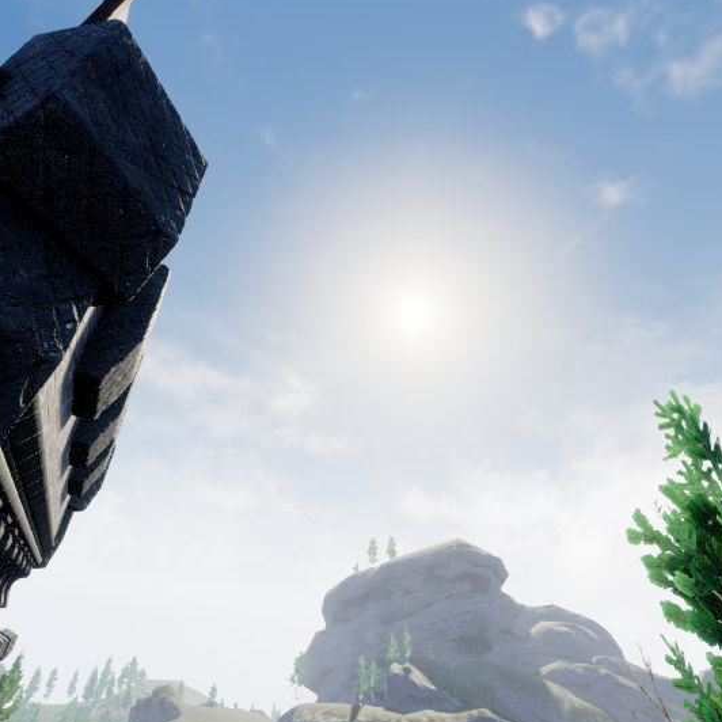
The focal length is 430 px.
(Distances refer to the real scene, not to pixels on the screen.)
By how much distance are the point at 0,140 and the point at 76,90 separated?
65 cm

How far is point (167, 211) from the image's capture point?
3.57 metres

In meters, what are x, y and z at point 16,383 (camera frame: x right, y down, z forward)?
(-2.18, 0.13, 2.63)

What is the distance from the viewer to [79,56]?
285cm

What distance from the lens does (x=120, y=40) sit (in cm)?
315

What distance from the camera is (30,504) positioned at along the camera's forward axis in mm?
5394

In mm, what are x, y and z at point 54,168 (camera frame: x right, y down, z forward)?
(-2025, -1274, 2686)

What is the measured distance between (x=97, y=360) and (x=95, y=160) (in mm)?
2477

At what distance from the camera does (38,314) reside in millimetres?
2718

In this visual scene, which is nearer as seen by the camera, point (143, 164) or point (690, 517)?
point (690, 517)

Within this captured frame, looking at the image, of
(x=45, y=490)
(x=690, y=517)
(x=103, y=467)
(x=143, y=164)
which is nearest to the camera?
(x=690, y=517)

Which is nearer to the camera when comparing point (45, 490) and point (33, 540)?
point (45, 490)

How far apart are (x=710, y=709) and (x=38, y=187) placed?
13.9ft

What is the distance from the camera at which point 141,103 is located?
334 centimetres

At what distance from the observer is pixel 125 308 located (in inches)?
200

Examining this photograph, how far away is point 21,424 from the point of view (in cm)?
321

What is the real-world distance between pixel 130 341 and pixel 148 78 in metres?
2.77

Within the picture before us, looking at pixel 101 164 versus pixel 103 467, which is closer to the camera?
pixel 101 164

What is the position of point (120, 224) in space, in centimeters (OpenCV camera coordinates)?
(-186, -106, 318)

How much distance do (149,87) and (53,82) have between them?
0.97 metres

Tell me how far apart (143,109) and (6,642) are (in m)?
47.2

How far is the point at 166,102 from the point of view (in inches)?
144

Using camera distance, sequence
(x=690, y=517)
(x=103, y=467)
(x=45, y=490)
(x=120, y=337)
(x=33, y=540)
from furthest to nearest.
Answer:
(x=103, y=467) → (x=33, y=540) → (x=45, y=490) → (x=120, y=337) → (x=690, y=517)
